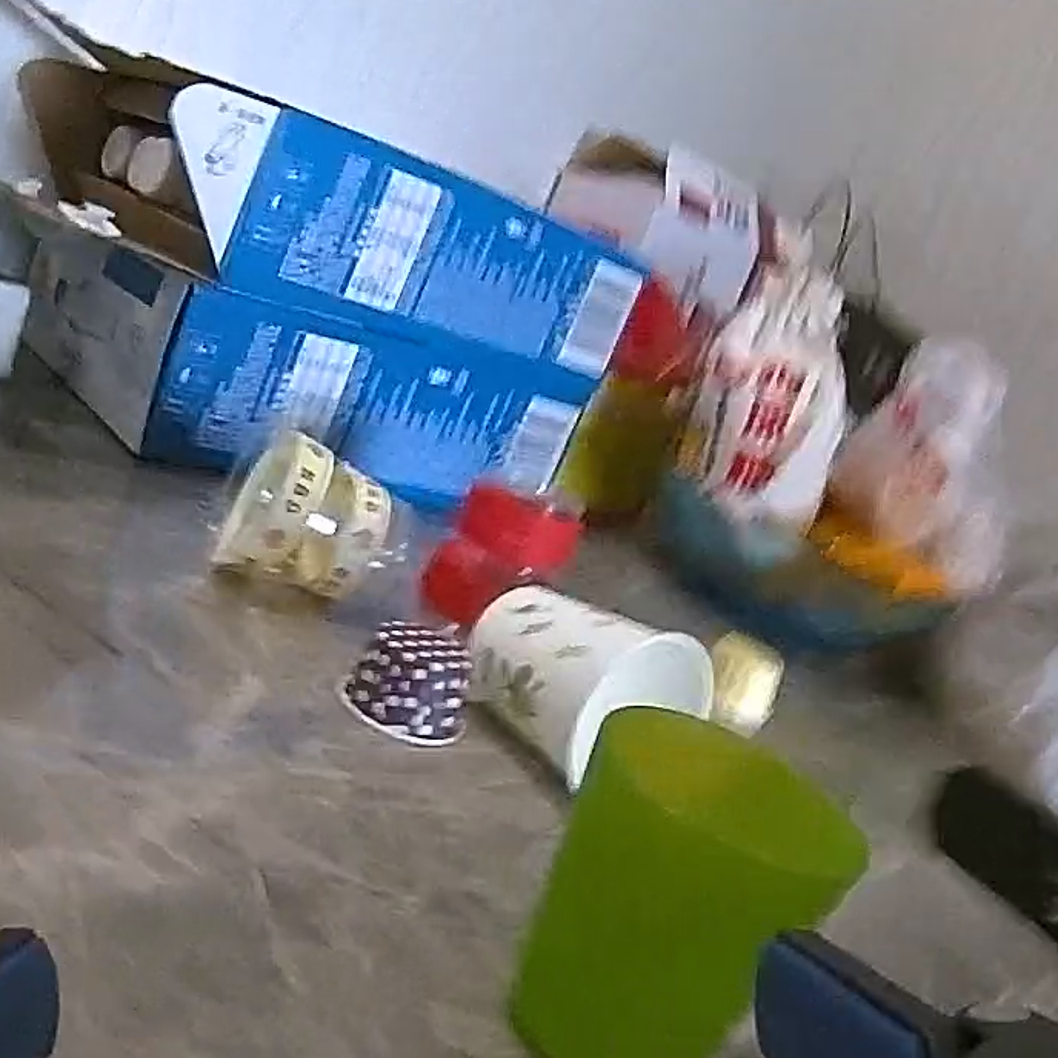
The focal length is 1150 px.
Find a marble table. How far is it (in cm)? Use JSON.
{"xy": [99, 820], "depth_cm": 30.6}
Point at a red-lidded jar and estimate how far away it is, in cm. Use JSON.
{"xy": [505, 545], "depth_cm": 52.8}
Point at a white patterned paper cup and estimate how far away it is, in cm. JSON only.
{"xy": [580, 674], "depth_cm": 40.7}
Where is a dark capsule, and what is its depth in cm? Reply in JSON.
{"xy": [405, 674], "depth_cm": 41.9}
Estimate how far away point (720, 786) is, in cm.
28.2
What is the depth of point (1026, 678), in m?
0.689
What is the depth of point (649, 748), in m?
0.279
